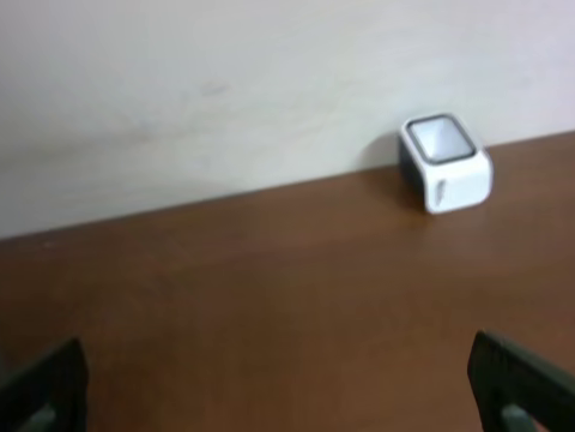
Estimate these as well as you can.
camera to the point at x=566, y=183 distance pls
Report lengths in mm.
approximately 538 mm
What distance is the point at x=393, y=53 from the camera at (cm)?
approximately 53.0 cm
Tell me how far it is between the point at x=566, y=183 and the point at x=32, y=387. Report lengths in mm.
approximately 640 mm
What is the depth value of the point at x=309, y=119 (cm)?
approximately 57.2 cm
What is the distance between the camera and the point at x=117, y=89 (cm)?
approximately 51.3 cm
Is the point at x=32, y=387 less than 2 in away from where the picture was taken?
no
